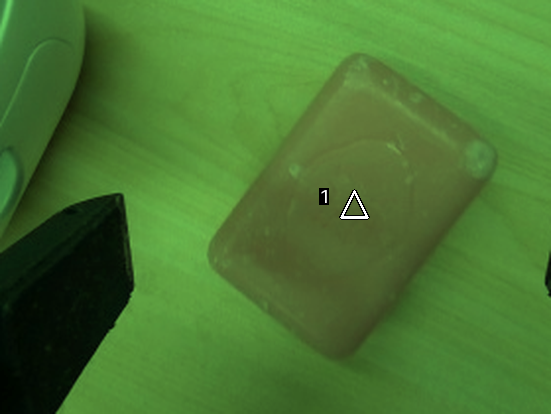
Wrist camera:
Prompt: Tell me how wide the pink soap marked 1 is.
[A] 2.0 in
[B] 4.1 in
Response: A

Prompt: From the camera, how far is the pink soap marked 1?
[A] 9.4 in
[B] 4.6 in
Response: B

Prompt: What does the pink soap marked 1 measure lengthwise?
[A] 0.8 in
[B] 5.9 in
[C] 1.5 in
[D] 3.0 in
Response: D

